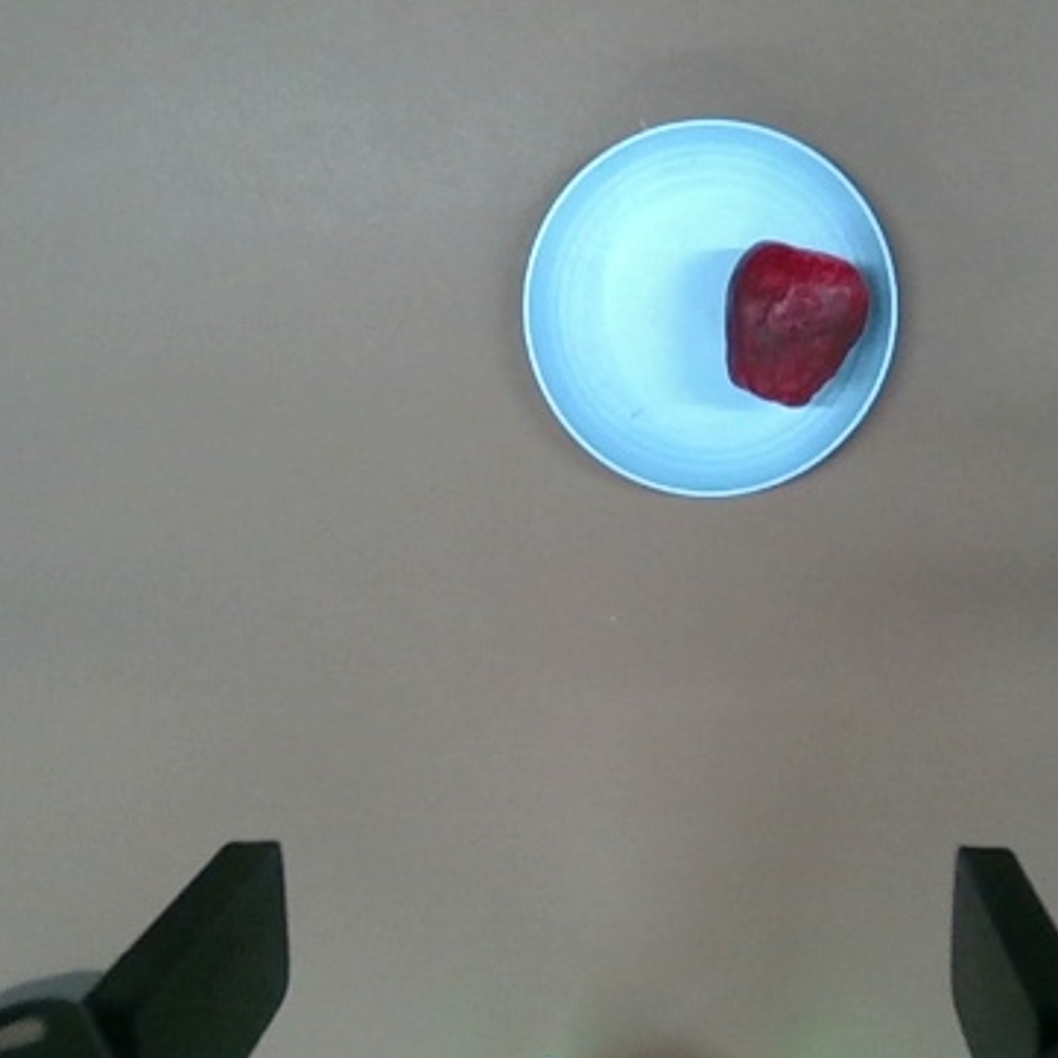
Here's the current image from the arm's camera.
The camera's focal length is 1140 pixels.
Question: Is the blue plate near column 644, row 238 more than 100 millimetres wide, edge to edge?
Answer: Yep

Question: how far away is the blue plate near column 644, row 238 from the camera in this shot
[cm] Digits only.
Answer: 62

